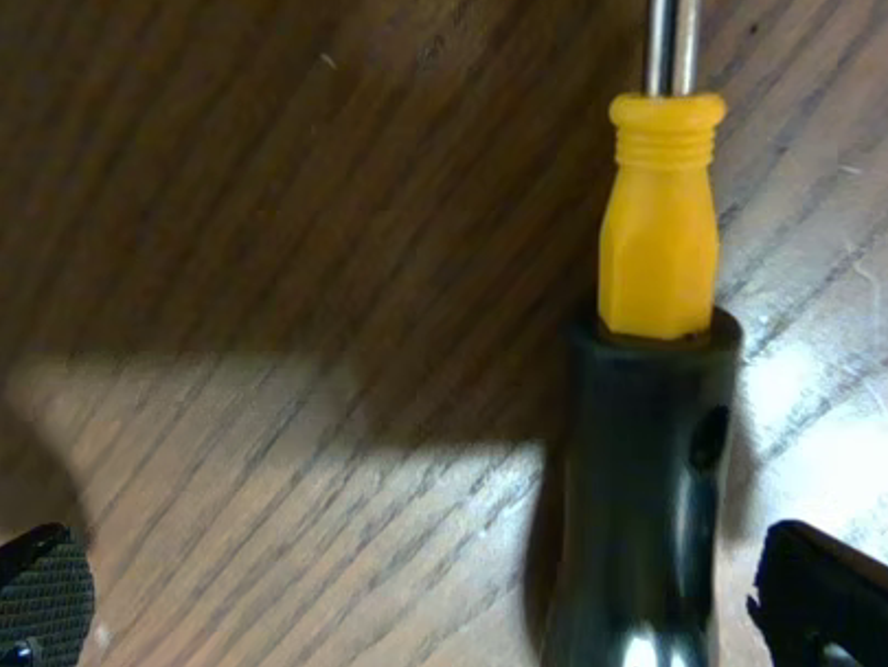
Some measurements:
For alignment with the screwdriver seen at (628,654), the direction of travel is right.
